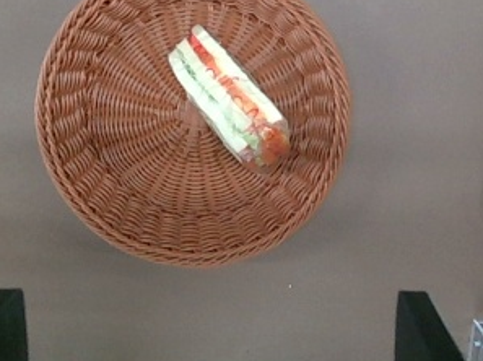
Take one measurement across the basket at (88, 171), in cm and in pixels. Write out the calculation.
True size ≈ 29.1 cm
Edge pixels: (34, 112), (350, 112)
Size in pixels = 350 − 34 = 316 px
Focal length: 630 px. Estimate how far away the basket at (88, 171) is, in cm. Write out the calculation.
Depth = focal length × true size ÷ size in pixels = 630 × 29.1 ÷ 316 = 58.0 cm
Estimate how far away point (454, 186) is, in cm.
65.5
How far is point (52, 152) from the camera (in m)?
0.586
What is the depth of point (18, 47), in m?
0.625
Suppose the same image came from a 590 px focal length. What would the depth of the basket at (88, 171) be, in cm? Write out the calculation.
Depth = focal length × true size ÷ size in pixels = 590 × 29.1 ÷ 316 = 54.3 cm
